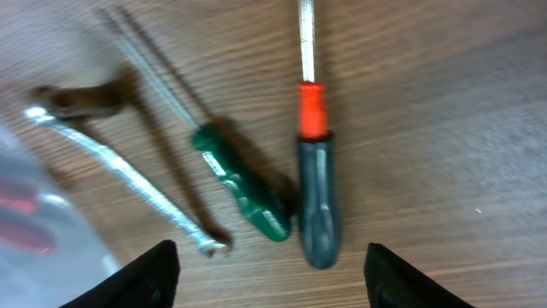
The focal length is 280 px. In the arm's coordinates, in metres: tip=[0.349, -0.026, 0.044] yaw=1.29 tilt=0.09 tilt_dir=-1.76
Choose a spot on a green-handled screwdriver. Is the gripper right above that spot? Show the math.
Green-handled screwdriver: at (262, 208)
Where the gripper would land: (281, 174)
Error right in the picture ≈ -0.007 m
Error up in the picture ≈ -0.010 m
Picture right, in the arm's axes = (cos(yaw), sin(yaw)) = (cos(1.29), sin(1.29)) = (0.277, 0.961)
Picture up, in the arm's axes = (-sin(yaw), cos(yaw)) = (-0.961, 0.277)
Move = error right * picture right + error up * picture up = -0.007 * (0.277, 0.961) + (-0.010) * (-0.961, 0.277) = (0.008, -0.009) m
New position = tip + move = (0.349, -0.026) + (0.008, -0.009) = (0.357, -0.035) m
Distance to move = sqrt(0.008^2 + (-0.009)^2) = 0.012 m
Lined up (within 0.02 m)? 0.012 < 0.02, so yes
